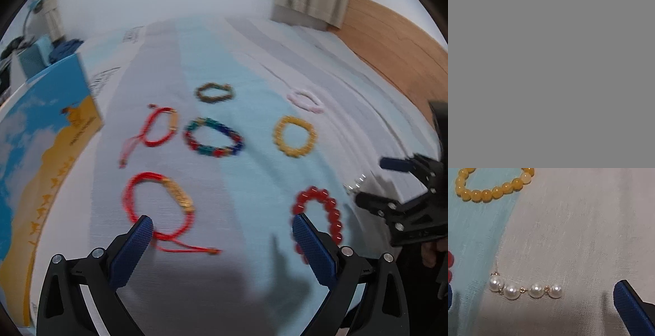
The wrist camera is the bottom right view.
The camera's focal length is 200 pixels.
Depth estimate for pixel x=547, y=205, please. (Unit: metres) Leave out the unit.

0.162

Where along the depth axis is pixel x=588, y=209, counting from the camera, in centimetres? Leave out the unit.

16.4

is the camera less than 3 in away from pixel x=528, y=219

No

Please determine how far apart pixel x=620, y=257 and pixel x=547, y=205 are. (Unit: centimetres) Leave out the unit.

7.4

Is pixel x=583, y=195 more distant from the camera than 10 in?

No

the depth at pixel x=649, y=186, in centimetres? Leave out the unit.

18.2

